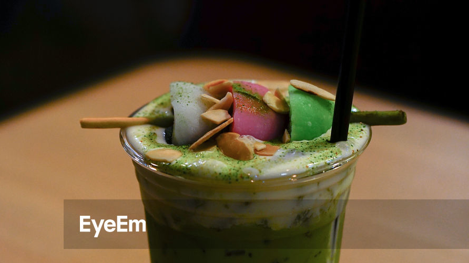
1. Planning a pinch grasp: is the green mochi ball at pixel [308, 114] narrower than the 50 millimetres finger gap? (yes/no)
yes
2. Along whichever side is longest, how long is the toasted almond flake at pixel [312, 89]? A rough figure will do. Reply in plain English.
I'd put the toasted almond flake at pixel [312, 89] at 18 millimetres.
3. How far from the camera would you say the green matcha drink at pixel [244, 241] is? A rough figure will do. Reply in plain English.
It's 353 millimetres away.
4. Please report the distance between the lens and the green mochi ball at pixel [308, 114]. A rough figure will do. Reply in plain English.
Its depth is about 354 millimetres.
